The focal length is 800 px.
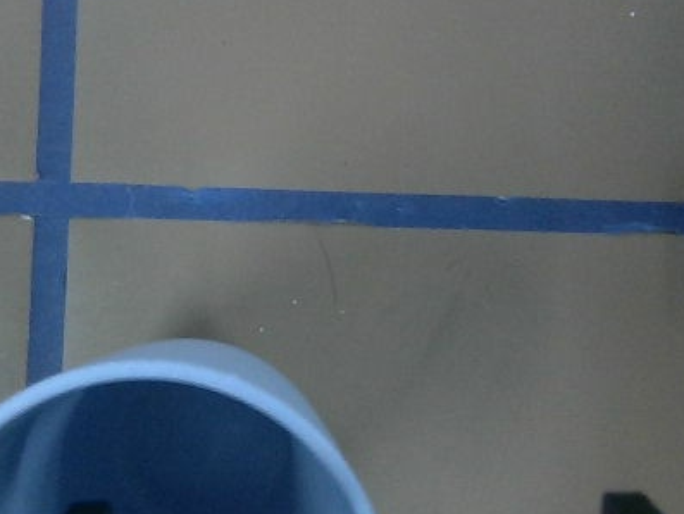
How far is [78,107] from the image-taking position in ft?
0.728

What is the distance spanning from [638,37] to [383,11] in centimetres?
7.4

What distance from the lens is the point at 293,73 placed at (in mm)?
227

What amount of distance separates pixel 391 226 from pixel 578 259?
0.055 m

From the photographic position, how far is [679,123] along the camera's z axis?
0.777 ft

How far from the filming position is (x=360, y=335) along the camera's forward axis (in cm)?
23.1

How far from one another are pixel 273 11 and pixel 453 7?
0.171 ft

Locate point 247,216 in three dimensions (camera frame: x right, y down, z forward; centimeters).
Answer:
(-2.7, -1.2, 22.7)

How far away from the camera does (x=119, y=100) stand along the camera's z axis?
22.3 cm

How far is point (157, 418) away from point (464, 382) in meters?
0.088

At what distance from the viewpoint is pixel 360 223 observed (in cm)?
23.0

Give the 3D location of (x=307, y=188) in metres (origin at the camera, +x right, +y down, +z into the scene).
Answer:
(-0.010, -0.019, 0.228)

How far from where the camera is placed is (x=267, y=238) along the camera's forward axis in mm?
228

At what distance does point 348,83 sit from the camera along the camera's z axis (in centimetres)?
22.8

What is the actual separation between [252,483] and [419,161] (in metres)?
0.103

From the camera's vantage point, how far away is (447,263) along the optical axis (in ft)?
0.762

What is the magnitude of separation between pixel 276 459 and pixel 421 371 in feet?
0.157

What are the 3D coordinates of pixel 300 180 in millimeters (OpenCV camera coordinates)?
(-12, -22, 228)
